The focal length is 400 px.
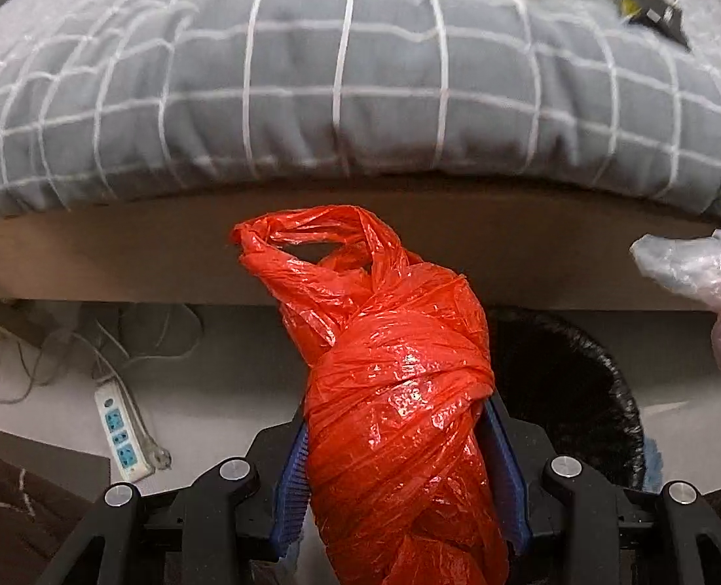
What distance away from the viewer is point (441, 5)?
169 millimetres

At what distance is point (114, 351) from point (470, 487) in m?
0.728

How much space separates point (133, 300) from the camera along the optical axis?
0.401 meters

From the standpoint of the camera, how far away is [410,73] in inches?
6.55

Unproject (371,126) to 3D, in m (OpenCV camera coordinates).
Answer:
(0.004, -0.077, 0.177)

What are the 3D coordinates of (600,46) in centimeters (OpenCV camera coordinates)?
(12.8, -13.8, 16.2)

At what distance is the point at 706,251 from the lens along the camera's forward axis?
0.369 ft

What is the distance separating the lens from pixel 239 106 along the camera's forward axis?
177 mm

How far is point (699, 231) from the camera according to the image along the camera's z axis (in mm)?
239

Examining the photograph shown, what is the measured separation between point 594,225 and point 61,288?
54.0 centimetres

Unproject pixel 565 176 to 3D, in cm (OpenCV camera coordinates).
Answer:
(11.2, -6.5, 19.6)

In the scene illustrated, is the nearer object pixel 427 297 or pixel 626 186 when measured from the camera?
pixel 427 297

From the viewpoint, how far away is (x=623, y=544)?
0.055 metres

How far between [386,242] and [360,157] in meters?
0.066

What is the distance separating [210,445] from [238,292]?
335 millimetres

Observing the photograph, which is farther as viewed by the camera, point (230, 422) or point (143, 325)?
point (143, 325)

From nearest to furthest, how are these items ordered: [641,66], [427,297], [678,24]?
[427,297]
[641,66]
[678,24]

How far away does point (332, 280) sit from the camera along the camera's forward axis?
0.115 m

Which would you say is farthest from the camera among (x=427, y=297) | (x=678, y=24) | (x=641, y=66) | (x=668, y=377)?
(x=668, y=377)

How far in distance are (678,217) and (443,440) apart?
0.277m

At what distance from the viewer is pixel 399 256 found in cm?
13.8

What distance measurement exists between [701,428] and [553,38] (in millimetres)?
766

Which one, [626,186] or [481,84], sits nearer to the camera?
[481,84]
